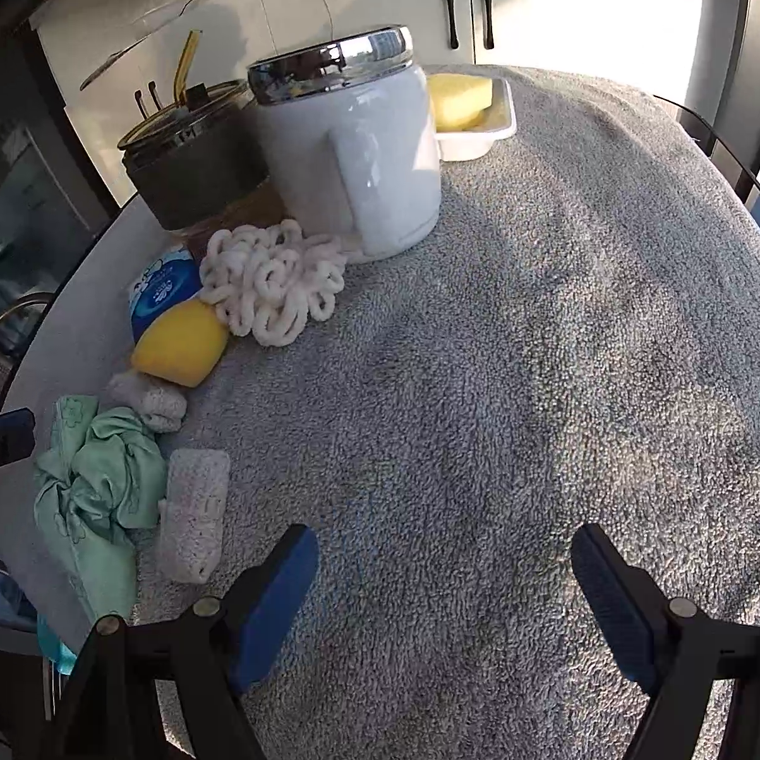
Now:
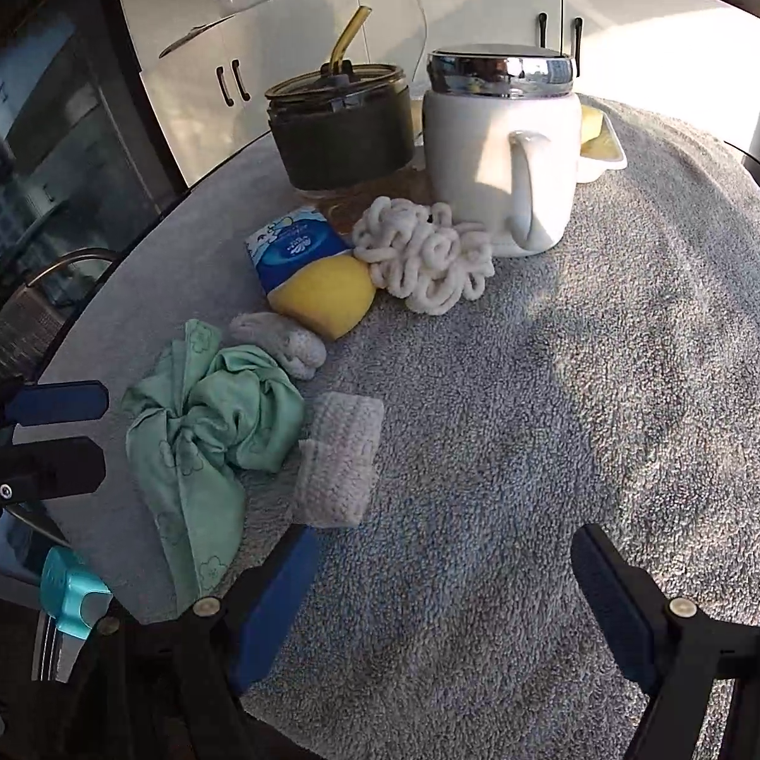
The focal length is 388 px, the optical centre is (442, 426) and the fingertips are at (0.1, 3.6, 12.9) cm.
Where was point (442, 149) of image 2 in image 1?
[278, 162]
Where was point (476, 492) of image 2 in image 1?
[318, 539]
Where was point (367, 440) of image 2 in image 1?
[210, 495]
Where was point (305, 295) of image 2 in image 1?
[152, 352]
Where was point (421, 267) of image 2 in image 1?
[257, 300]
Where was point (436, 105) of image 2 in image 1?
[264, 118]
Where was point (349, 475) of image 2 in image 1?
[192, 535]
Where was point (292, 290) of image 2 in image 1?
[143, 347]
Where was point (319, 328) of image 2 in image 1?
[175, 380]
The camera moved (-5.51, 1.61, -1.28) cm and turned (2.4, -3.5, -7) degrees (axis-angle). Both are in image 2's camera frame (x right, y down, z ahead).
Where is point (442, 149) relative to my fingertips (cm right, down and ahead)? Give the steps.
Match in image 1: (278, 162)
Lens distortion: too large to triangulate
Depth by eye ~ 16.2 cm
Right of the camera ~ 0.0 cm
Down from the camera ~ -14.2 cm
Offset = (right, down, depth) - fingertips = (0.0, -14.2, 16.2) - (0.1, 3.6, 12.9) = (-0.1, -17.8, 3.3) cm
Between the fingers? no
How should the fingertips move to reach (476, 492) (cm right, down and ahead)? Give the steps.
Match in image 1: (318, 539)
Lens distortion: small
With the camera's turn undone = (318, 539) rotated by (-2.4, 3.5, 7) degrees = (329, 540)
Shift in x = 329 - 476 = -147 px
Pixels from centre = 329 - 442 = -113 px
Depth = (focal length * move right - pixels from centre * move ahead) / shift = (388 * (-5.51) - (-113) * (-1.28)) / (-147) = (-2137.88 - 144.64) / (-147) = -2282.52 / (-147) = 15.5 cm
Right of the camera = (x - centre x) * depth / focal length = (476 - 442) * 15.5 / 388 = 1.4 cm
Down from the camera = (y - centre y) * depth / focal length = (492 - 426) * 15.5 / 388 = 2.6 cm
Offset = (right, down, depth) - fingertips = (1.4, 2.6, 15.5) - (0.1, 3.6, 12.9) = (1.3, -1.0, 2.6) cm
Between the fingers? no
